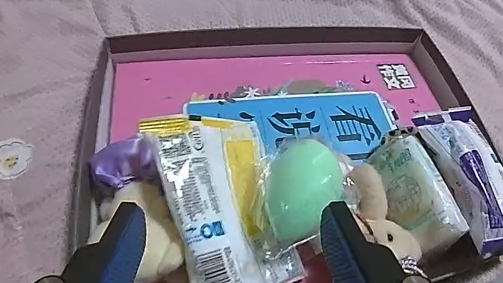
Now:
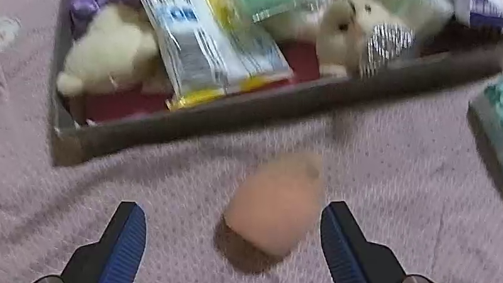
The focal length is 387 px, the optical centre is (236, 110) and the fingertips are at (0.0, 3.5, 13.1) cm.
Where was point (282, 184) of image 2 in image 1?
out of view
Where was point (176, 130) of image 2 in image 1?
out of view
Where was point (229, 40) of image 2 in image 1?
[252, 250]
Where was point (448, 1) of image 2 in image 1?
[467, 220]
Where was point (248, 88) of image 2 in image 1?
out of view
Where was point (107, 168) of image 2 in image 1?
out of view
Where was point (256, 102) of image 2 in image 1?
out of view
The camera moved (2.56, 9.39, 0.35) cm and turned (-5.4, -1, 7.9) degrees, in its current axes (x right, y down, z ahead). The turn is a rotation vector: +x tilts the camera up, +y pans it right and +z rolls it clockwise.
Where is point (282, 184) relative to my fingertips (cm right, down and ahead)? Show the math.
Same point in image 1: out of view, so can't triangulate
Depth by eye ≈ 16.9 cm
Right of the camera = (x - centre x) * depth / focal length = (282 - 236) * 16.9 / 387 = 2.0 cm
Down from the camera = (y - centre y) * depth / focal length = (184 - 110) * 16.9 / 387 = 3.2 cm
Offset = (right, down, depth) - fingertips = (2.0, 3.2, 16.9) - (0.0, 3.5, 13.1) = (2.0, -0.3, 3.8) cm
If I closed now, would that point be between the fingertips? no
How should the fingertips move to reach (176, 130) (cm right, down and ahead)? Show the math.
Same point in image 1: out of view, so can't triangulate
Depth by eye ≈ 19.5 cm
Right of the camera = (x - centre x) * depth / focal length = (176 - 236) * 19.5 / 387 = -3.0 cm
Down from the camera = (y - centre y) * depth / focal length = (130 - 110) * 19.5 / 387 = 1.0 cm
Offset = (right, down, depth) - fingertips = (-3.0, 1.0, 19.5) - (0.0, 3.5, 13.1) = (-3.0, -2.5, 6.4) cm
If I closed now, would that point be between the fingertips? no
